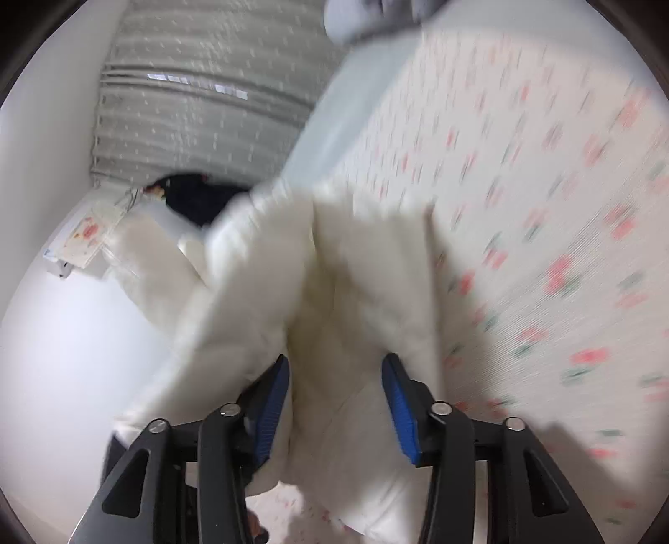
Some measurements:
Question: how far past pixel (541, 210) is pixel (245, 180), depth-wise
Answer in a sentence.
Answer: Compared with pixel (541, 210), pixel (245, 180) is farther from the lens by 2.170 m.

Question: How far are pixel (545, 177) and the dark garment near (196, 196) from each other? Answer in a sentence.
Answer: Pixel (545, 177) and the dark garment near (196, 196) are 2.541 m apart.

Question: Estimate the depth separation of pixel (156, 199) relative to pixel (545, 177). Answer in a sentence.
Answer: Pixel (156, 199) is farther from the camera than pixel (545, 177) by 2.075 m.

Question: the camera and pixel (509, 296) less than 0.05 m apart?
Answer: no

